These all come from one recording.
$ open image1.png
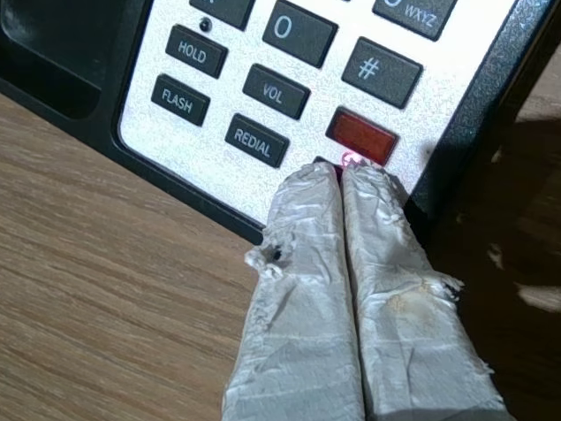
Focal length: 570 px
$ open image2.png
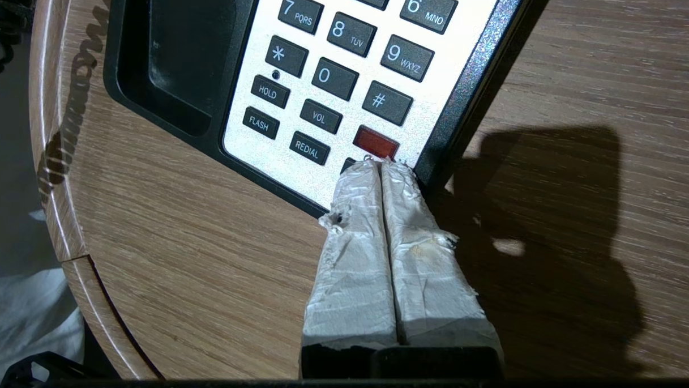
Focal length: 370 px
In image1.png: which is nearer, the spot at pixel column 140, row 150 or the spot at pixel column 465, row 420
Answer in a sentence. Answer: Between the spot at pixel column 140, row 150 and the spot at pixel column 465, row 420, the one that comes first in depth is the spot at pixel column 465, row 420.
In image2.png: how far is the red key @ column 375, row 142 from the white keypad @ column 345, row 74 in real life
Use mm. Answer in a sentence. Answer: As the crow flies, the white keypad @ column 345, row 74 to the red key @ column 375, row 142 is 24 mm.
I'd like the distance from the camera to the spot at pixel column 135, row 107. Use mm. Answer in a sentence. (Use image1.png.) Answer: Looking through the camera, the spot at pixel column 135, row 107 is about 141 mm away.
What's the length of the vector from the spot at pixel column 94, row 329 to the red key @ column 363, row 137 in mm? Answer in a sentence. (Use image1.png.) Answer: The spot at pixel column 94, row 329 and the red key @ column 363, row 137 are 118 mm apart.
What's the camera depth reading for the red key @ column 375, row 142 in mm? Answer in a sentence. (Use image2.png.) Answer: The z-distance from the camera to the red key @ column 375, row 142 is 120 mm.
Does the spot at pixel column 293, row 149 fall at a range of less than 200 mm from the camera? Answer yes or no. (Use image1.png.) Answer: yes
